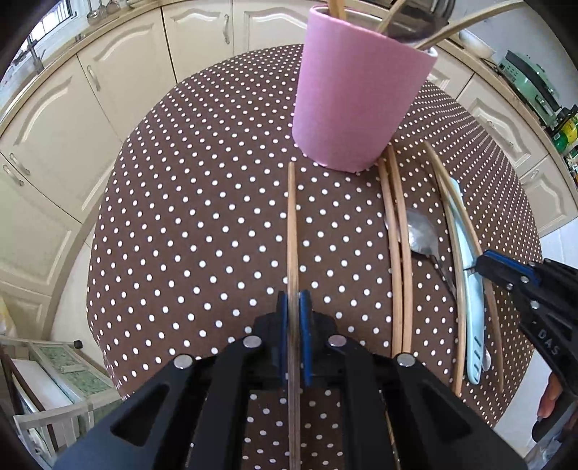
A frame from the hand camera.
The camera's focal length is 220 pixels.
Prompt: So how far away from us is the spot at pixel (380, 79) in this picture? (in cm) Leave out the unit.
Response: 8.8

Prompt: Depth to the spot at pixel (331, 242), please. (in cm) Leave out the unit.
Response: 14.3

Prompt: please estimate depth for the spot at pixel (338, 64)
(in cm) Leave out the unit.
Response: 9.1

